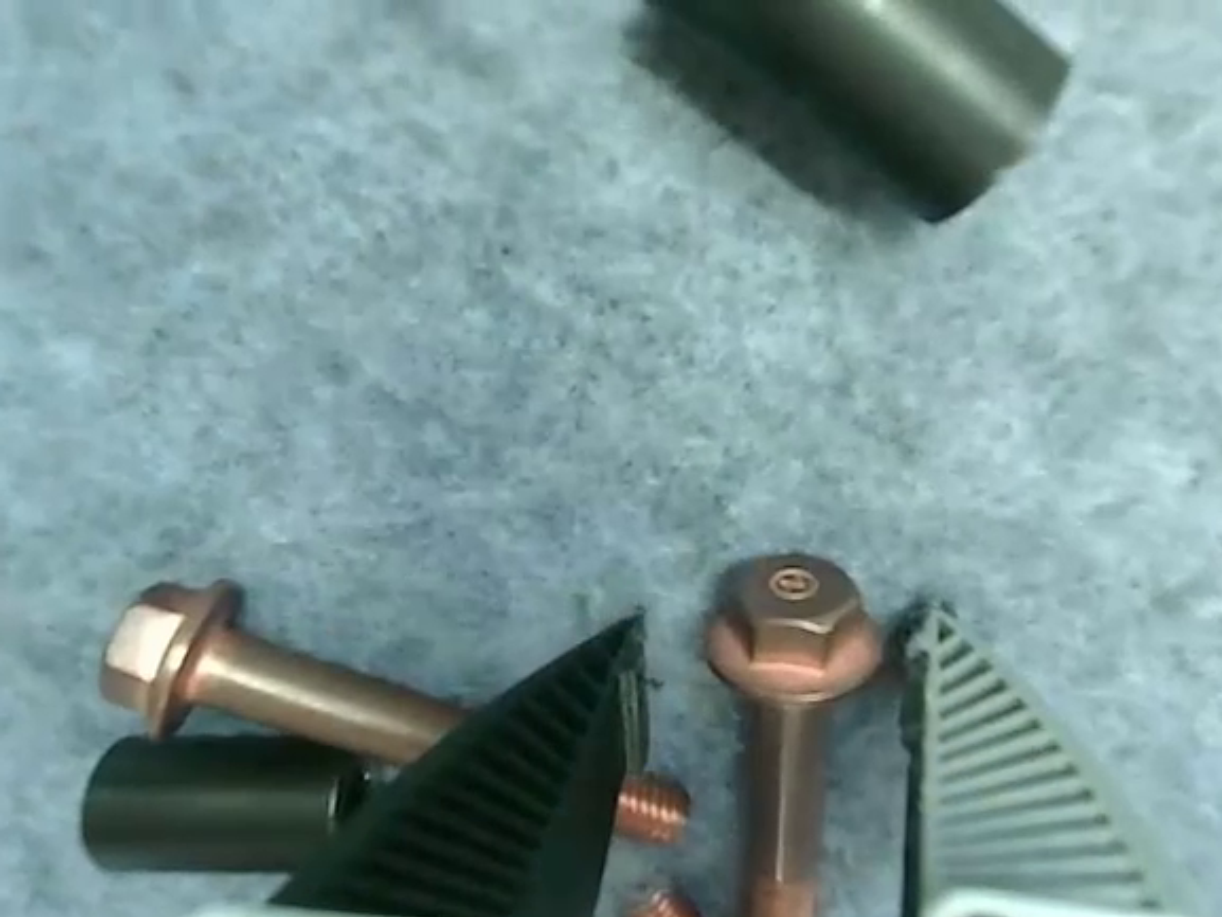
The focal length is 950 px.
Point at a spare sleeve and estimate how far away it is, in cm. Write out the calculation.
Location: (202, 801)
Edges: (225, 870), (227, 735)
Size in pixels = √((227 − 225)² + (870 − 735)²) = 135 px
Real size ≈ 1.7 cm
Depth = focal length × real size ÷ size in pixels = 950 × 1.7 ÷ 135 = 12.0 cm
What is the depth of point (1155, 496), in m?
0.110
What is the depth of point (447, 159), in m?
0.098
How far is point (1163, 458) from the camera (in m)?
0.109
